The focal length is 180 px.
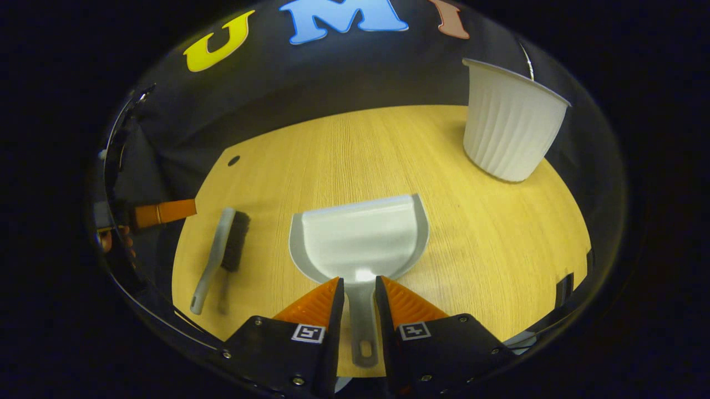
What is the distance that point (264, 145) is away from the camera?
43.0 centimetres

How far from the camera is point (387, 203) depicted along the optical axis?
0.240 metres

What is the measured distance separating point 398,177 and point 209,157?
2.221 feet

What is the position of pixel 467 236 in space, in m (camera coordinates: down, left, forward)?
(0.029, -0.153, 0.203)

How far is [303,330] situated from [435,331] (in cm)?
6.2

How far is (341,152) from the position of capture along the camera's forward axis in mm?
339

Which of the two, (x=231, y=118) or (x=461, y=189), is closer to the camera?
(x=461, y=189)

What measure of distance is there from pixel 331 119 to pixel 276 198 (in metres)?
0.308

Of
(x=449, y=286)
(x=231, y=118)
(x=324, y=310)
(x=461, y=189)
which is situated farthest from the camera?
(x=231, y=118)

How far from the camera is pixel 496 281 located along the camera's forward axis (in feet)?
0.521

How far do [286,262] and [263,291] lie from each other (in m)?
0.061

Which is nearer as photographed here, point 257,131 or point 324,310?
point 324,310

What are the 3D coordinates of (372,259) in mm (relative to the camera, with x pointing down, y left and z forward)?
(57, -26, 209)

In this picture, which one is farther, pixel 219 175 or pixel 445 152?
pixel 219 175

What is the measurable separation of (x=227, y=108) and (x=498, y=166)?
66.1 centimetres

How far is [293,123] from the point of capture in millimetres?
460

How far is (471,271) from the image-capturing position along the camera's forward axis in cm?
17.7

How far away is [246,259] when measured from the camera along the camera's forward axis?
0.248m

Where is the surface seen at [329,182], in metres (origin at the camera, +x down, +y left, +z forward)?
(-0.067, 0.035, 0.300)

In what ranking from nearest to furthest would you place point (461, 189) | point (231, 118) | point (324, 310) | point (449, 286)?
point (324, 310)
point (449, 286)
point (461, 189)
point (231, 118)

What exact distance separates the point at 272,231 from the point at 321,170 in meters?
0.149

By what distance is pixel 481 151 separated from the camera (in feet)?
0.729

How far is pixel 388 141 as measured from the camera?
336 mm
